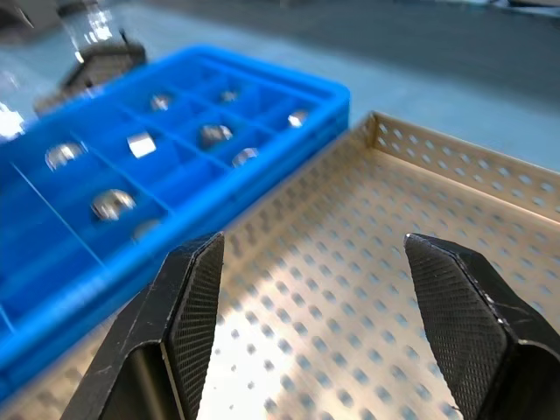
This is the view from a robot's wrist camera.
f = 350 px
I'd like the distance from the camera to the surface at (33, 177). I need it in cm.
31.9 centimetres
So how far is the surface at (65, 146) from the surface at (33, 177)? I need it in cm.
4.0 centimetres
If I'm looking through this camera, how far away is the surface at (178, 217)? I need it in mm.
213 millimetres
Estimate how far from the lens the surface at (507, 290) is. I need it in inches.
2.6 inches
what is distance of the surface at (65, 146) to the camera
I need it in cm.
32.6 centimetres
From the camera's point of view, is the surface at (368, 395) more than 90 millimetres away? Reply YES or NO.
YES
